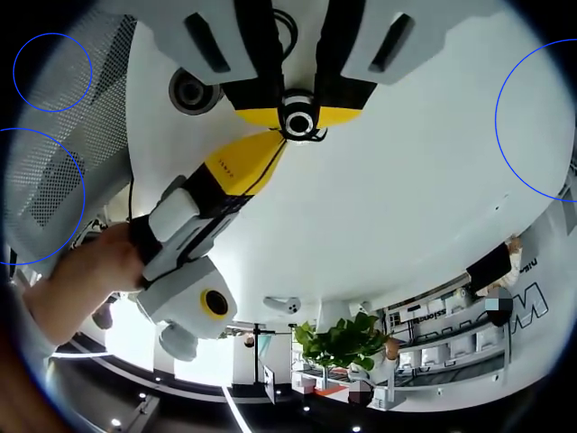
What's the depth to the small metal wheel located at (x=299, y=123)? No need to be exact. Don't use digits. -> twelve centimetres
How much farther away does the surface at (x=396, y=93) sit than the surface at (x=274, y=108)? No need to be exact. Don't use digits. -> three centimetres
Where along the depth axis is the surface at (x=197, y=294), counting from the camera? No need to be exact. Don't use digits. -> thirteen centimetres
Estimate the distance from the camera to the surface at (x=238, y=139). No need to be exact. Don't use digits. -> fifteen centimetres
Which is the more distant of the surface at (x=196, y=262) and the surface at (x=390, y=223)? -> the surface at (x=390, y=223)
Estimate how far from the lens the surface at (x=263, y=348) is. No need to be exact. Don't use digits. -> one hundred fifty-five centimetres
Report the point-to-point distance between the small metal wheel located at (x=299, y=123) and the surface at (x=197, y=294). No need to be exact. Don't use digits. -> fifteen centimetres
